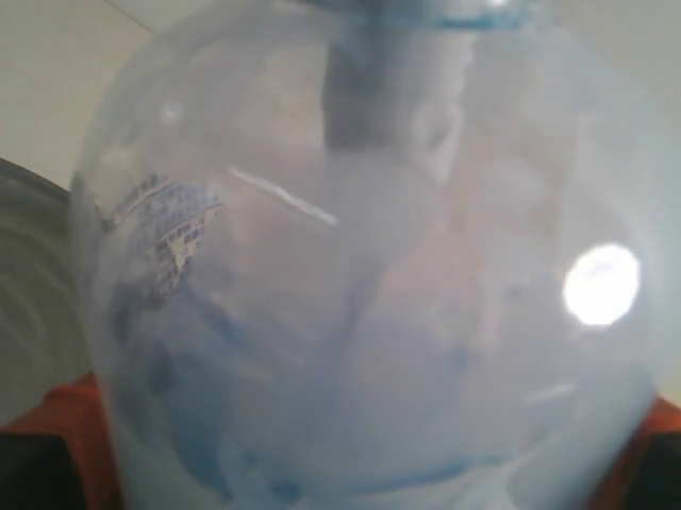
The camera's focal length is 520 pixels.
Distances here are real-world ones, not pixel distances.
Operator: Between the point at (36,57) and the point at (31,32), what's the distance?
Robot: about 4.4 cm
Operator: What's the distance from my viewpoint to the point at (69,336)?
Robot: about 23.2 cm
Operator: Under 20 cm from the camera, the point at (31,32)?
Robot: no
